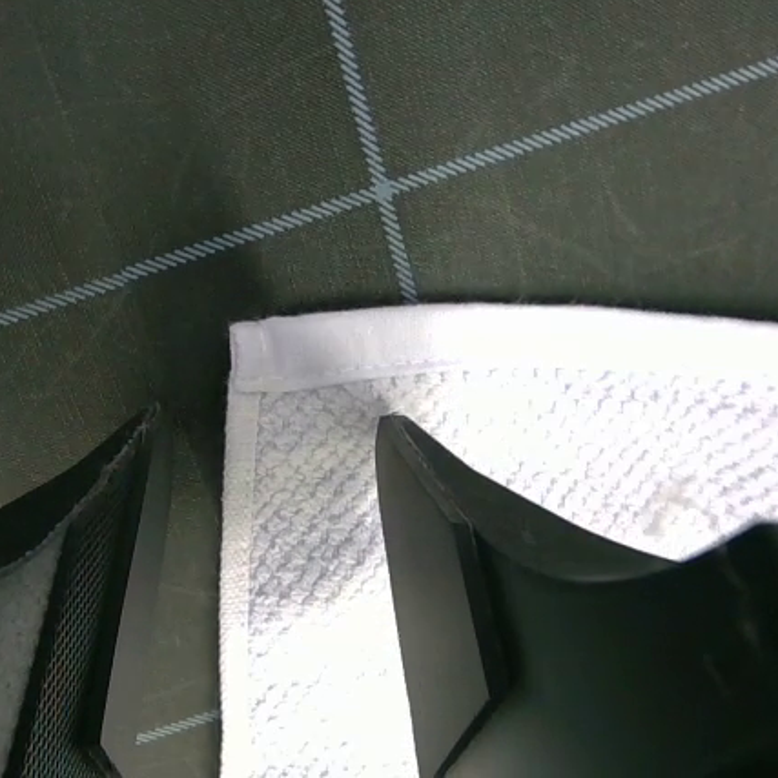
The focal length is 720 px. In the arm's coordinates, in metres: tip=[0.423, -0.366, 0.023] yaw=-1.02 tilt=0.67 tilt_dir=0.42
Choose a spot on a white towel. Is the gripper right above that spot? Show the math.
White towel: pixel (665, 432)
Spot straight below the gripper: (272, 428)
Error right in the image: about 0.089 m
Error up in the image: about -0.004 m
Image right, in the arm's axes = (cos(yaw), sin(yaw)) = (cos(-1.02), sin(-1.02)) = (0.523, -0.852)
Image up, in the arm's axes = (-sin(yaw), cos(yaw)) = (0.852, 0.523)
Move = error right * image right + error up * image up = 0.089 * (0.523, -0.852) + (-0.004) * (0.852, 0.523) = (0.043, -0.078) m
New position = tip + move = (0.423, -0.366) + (0.043, -0.078) = (0.466, -0.444) m
Length of the move = sqrt(0.043^2 + (-0.078)^2) = 0.089 m
Lined up (within 0.02 m)? 0.089 >= 0.02, so no
